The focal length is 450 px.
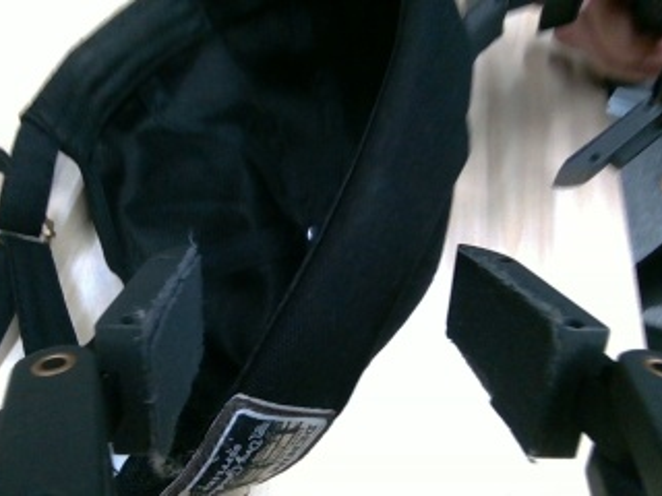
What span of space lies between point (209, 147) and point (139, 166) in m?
0.035

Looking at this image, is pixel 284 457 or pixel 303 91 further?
pixel 303 91

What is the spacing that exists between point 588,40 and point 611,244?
11.9 centimetres

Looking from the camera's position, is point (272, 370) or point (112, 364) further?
point (272, 370)

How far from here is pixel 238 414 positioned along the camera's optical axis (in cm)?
8.5

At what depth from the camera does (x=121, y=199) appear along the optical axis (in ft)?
0.656

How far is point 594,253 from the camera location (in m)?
0.249

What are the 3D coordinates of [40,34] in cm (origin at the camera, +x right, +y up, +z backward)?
(-16.3, 12.1, -23.4)

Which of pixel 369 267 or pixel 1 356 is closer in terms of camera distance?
pixel 369 267

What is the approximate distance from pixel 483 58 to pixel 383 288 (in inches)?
9.82

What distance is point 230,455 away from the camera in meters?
0.089

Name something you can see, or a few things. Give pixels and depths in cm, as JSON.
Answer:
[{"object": "woven label", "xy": [249, 455], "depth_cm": 9.2}]

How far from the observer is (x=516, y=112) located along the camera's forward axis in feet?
0.922

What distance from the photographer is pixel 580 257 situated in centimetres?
24.5

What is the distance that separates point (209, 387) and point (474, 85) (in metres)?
0.233

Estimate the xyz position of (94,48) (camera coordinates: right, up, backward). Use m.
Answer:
(-0.107, 0.091, -0.192)

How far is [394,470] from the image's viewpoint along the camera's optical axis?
18.2cm

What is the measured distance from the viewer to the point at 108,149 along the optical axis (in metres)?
0.204
